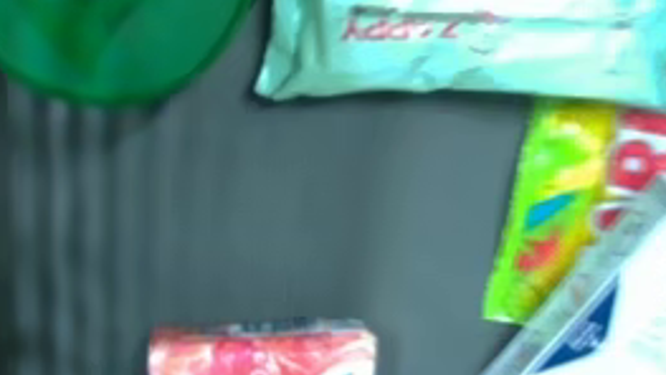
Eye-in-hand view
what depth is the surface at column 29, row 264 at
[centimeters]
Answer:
26.9 centimeters
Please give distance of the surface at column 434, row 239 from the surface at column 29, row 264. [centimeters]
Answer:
13.6 centimeters
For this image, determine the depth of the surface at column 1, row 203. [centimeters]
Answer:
26.5 centimeters
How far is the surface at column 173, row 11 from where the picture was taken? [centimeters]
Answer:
17.7 centimeters
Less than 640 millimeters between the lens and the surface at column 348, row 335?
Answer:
yes
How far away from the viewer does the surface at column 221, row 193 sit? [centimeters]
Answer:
27.2 centimeters
